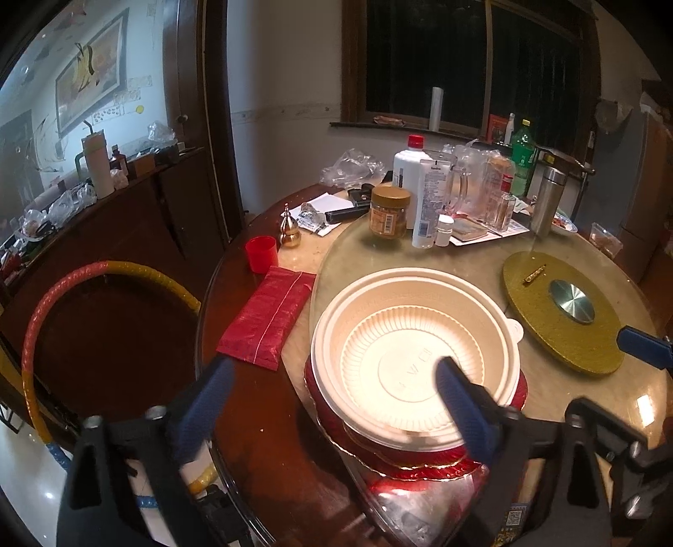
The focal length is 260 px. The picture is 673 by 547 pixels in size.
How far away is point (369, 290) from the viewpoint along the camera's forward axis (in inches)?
8.08

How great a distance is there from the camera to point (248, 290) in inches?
15.38

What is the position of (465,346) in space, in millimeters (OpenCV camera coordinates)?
(110, 52, 193)

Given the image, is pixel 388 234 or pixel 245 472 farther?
pixel 388 234

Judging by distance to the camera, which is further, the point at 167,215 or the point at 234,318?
the point at 167,215

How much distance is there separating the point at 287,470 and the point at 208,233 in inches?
54.79

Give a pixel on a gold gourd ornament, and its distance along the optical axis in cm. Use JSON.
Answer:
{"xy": [290, 227], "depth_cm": 46.1}

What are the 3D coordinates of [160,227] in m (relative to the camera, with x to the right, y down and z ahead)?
(-0.742, -0.246, 0.909)

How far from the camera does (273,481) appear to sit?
0.611ft

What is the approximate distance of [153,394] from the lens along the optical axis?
771 mm

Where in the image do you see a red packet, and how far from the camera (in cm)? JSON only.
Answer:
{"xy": [269, 316], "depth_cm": 32.5}

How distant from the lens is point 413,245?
43.6 centimetres

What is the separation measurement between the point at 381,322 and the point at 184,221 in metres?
1.201

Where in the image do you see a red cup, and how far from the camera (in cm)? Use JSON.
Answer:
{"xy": [261, 253], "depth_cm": 40.1}

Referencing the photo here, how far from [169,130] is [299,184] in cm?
98.1

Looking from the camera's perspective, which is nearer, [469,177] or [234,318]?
[234,318]

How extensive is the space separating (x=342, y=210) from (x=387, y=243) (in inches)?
5.38

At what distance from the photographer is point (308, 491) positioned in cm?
18.2

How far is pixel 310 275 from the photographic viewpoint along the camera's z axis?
1.327 feet

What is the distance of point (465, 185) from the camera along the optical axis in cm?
43.5

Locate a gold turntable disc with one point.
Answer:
(560, 312)
